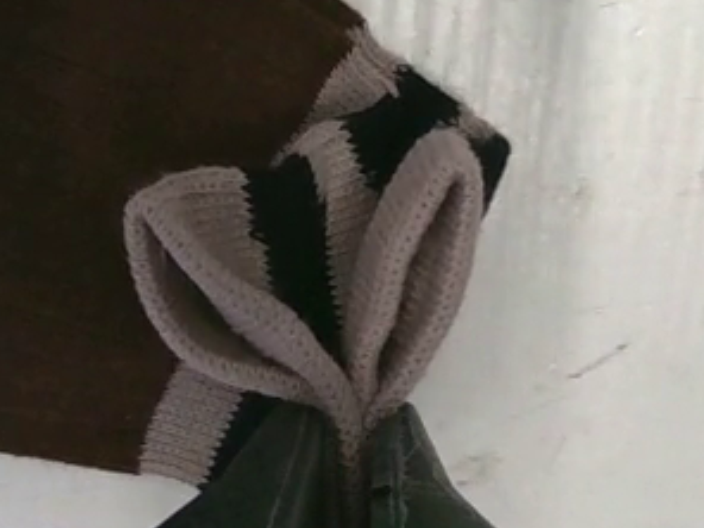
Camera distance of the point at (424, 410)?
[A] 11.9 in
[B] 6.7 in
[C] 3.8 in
B
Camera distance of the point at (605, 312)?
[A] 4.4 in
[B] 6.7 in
B
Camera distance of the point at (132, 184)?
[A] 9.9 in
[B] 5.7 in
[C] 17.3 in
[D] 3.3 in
B
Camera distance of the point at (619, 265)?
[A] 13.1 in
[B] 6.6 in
B
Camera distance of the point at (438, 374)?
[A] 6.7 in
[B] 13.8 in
A
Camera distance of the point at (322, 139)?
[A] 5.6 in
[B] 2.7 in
A
